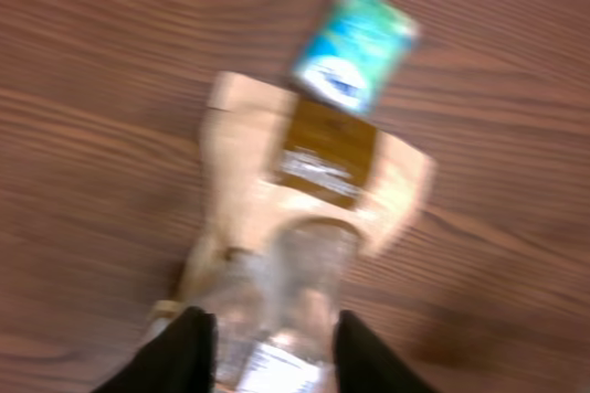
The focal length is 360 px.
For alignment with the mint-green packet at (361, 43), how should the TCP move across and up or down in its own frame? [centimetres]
Right 5.9 cm and up 6.1 cm.
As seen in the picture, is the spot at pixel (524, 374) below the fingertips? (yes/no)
Yes.
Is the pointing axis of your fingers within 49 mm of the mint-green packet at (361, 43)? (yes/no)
No.
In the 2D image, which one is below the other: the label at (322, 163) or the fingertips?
The fingertips.
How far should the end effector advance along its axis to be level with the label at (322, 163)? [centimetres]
Approximately 13.7 cm.
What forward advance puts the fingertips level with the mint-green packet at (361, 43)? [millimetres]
Approximately 179 mm.
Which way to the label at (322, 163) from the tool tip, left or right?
Right.
